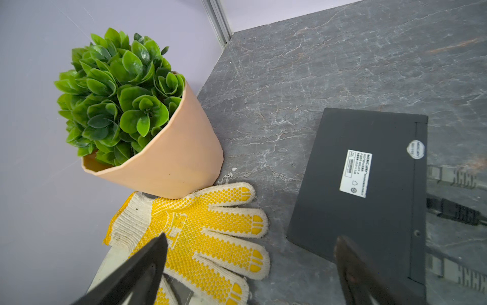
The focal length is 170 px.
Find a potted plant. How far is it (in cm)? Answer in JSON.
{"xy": [141, 134], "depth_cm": 16.2}
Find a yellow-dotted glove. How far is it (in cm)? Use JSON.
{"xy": [196, 221], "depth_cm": 22.9}
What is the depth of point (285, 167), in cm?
23.0
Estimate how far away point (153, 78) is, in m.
0.165
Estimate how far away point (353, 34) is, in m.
0.318
